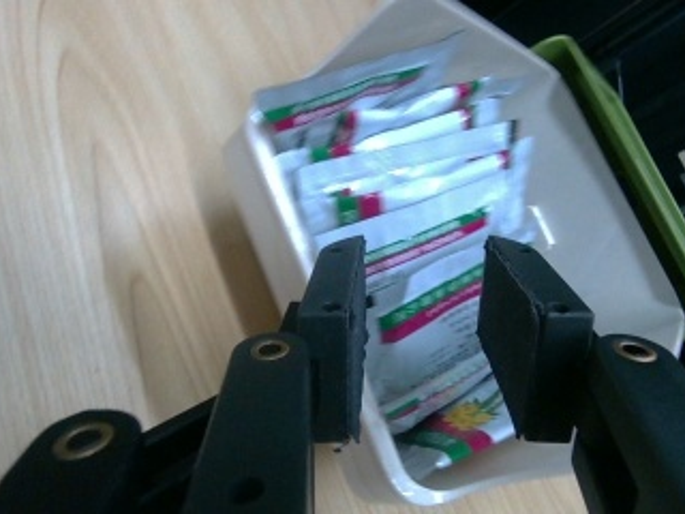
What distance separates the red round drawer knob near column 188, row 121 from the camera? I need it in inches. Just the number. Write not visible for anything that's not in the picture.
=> not visible
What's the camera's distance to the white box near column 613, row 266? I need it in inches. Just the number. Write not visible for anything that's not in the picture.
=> 8.4
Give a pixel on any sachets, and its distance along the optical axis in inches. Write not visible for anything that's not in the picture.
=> column 407, row 204, 5.7 inches
